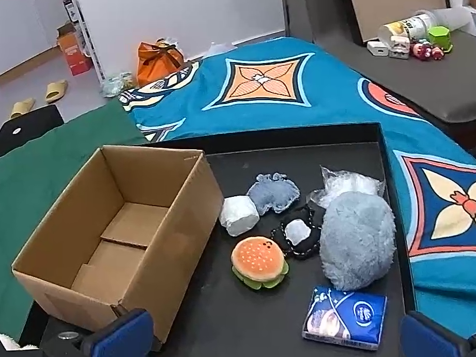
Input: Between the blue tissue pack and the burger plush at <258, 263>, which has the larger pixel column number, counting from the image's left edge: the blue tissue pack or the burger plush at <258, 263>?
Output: the blue tissue pack
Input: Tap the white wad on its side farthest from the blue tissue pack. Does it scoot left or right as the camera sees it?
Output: right
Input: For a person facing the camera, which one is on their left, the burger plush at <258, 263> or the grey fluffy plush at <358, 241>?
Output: the grey fluffy plush
